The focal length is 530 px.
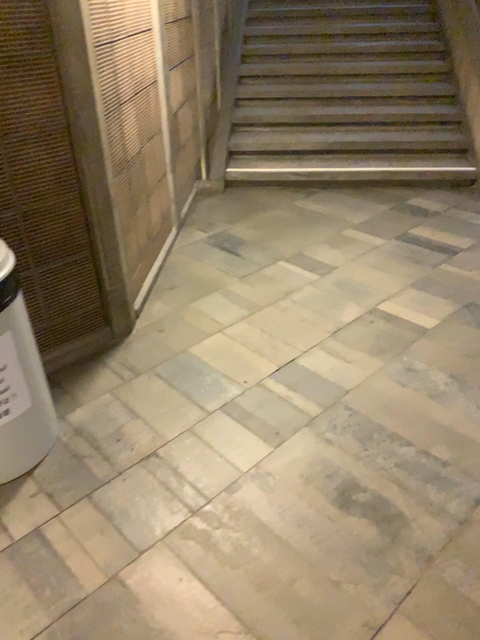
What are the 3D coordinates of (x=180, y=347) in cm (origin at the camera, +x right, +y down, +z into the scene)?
(-27, 16, 242)

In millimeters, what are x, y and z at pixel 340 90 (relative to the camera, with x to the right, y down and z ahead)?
(943, -2081, 4949)

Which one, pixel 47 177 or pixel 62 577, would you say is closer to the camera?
pixel 62 577

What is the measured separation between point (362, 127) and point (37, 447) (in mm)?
3898

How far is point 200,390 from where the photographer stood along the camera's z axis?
2.17 metres

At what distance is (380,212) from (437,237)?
53 cm

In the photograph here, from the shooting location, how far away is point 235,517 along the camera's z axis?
1633 millimetres

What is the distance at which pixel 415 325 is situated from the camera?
99.9 inches

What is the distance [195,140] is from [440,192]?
1.94m

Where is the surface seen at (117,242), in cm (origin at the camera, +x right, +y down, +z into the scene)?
(-53, -31, 234)

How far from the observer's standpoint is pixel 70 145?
2012 mm

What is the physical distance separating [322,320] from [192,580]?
144cm

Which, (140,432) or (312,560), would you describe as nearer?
(312,560)

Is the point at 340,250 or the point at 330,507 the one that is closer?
the point at 330,507

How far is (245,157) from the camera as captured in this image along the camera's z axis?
4566 millimetres

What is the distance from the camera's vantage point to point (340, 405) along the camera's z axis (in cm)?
206

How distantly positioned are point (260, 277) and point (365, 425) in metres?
1.25

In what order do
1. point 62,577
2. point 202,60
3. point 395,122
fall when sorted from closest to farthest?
point 62,577, point 202,60, point 395,122

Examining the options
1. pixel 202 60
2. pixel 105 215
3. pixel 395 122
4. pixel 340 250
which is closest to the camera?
pixel 105 215

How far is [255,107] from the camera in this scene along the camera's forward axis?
16.1 feet

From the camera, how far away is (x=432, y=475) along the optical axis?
5.74ft

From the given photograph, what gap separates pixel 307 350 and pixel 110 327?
2.99 ft

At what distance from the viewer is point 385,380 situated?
2188 millimetres
